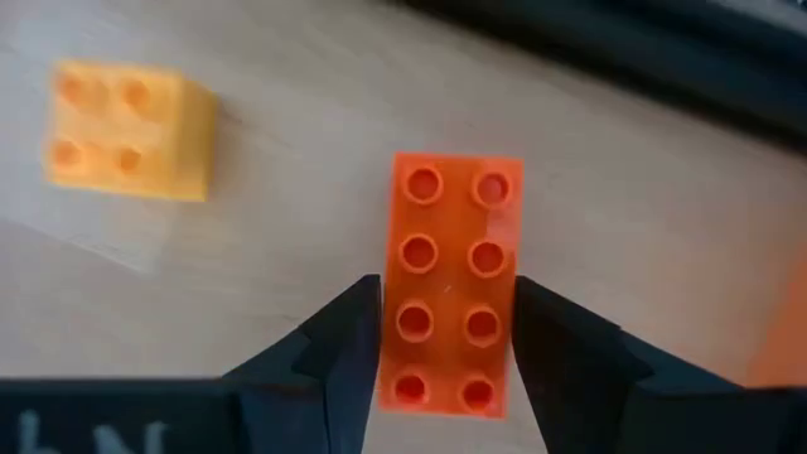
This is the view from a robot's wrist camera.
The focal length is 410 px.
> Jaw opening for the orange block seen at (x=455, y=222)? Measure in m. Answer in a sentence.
Side to side, the width of the orange block seen at (x=455, y=222) is about 0.030 m.
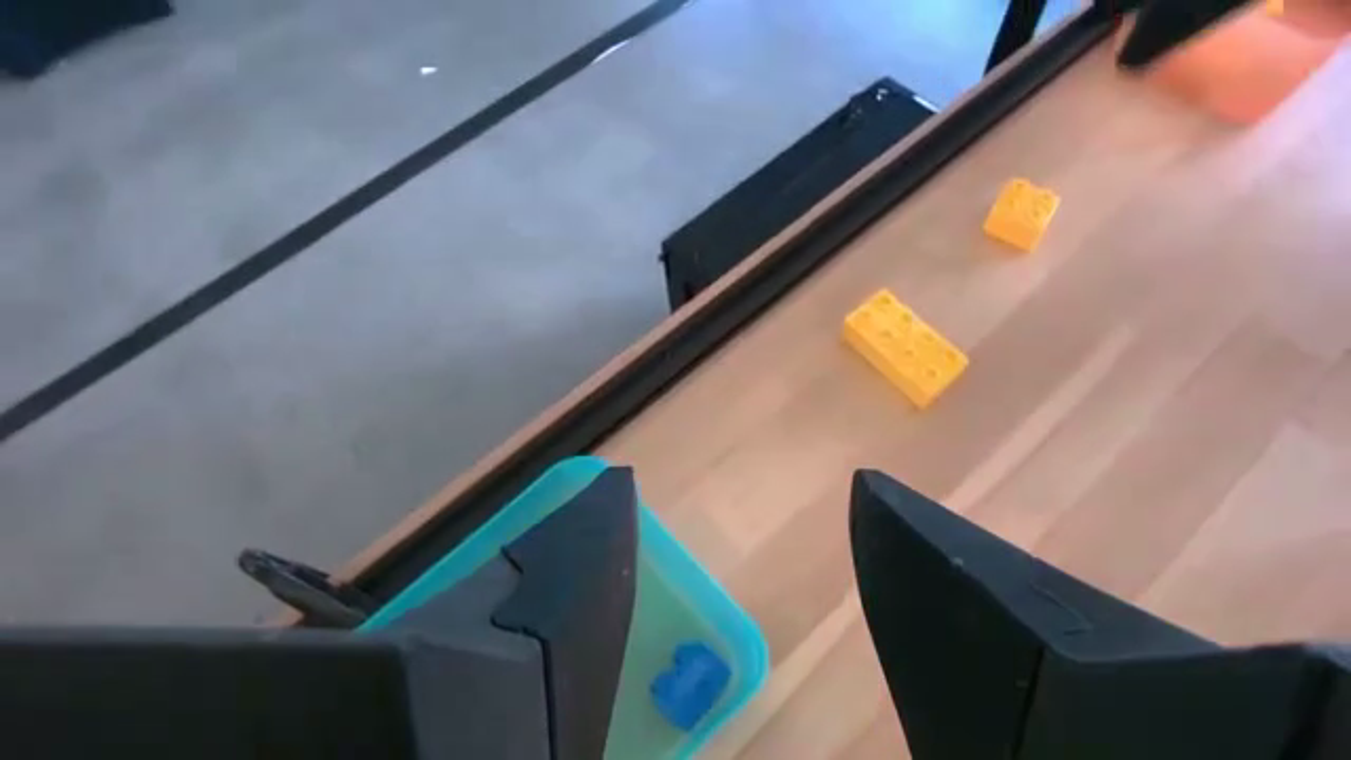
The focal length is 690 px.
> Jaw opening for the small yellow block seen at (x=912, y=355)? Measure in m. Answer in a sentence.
Side to side, the width of the small yellow block seen at (x=912, y=355) is about 0.036 m.
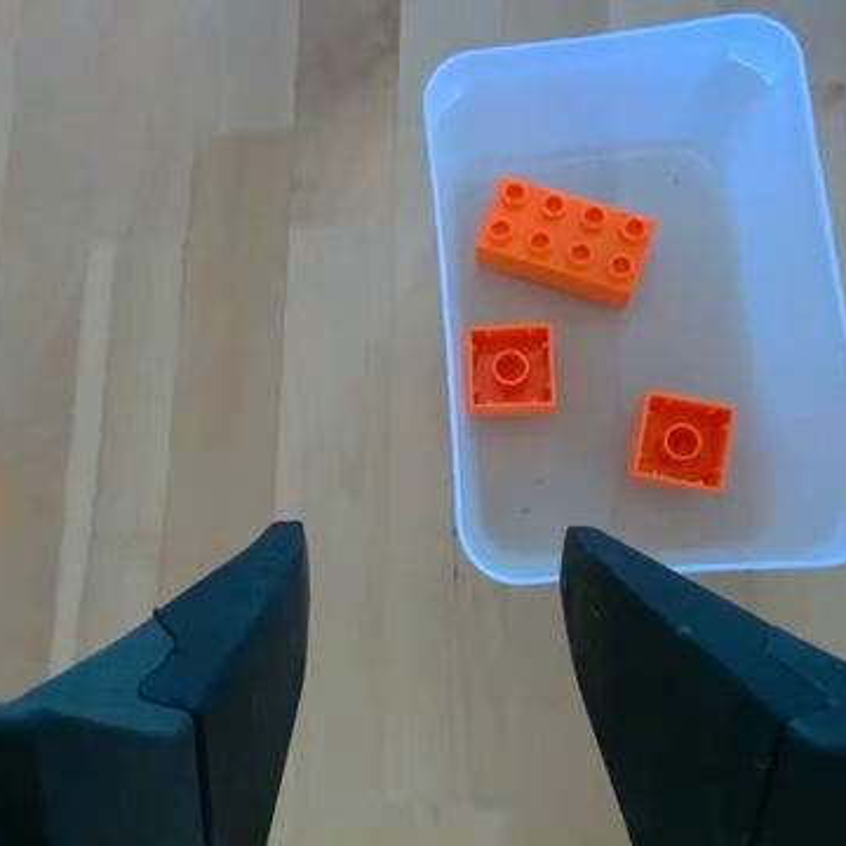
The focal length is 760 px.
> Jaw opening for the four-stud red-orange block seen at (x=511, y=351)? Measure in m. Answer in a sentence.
Side to side, the width of the four-stud red-orange block seen at (x=511, y=351) is about 0.032 m.
